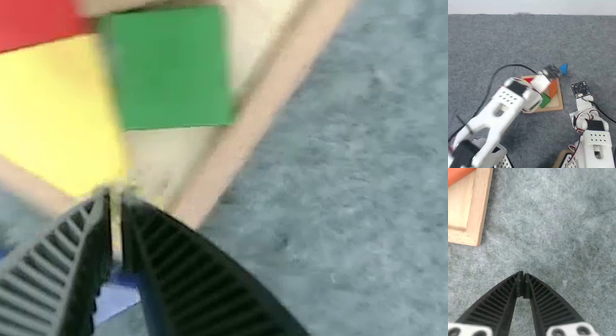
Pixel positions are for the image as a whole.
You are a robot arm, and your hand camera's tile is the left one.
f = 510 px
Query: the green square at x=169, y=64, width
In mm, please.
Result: 33 mm
